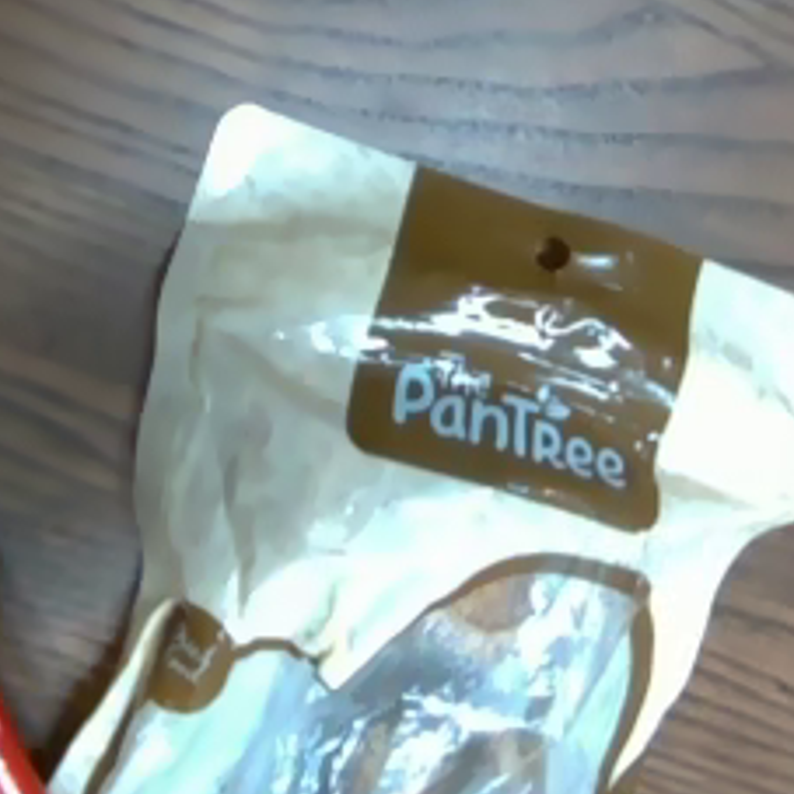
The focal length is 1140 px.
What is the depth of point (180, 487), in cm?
23.2
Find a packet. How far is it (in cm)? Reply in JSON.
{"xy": [491, 410], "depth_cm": 23.4}
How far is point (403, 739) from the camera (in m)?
0.24
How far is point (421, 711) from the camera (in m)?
0.24
